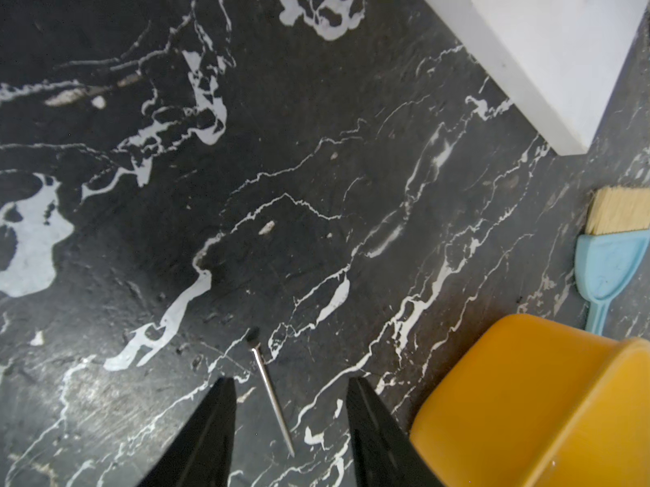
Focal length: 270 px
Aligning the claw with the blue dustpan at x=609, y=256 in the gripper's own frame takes 284 mm right and 36 mm down.
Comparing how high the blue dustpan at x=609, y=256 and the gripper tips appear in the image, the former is higher.
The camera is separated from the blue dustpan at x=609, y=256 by 244 mm.
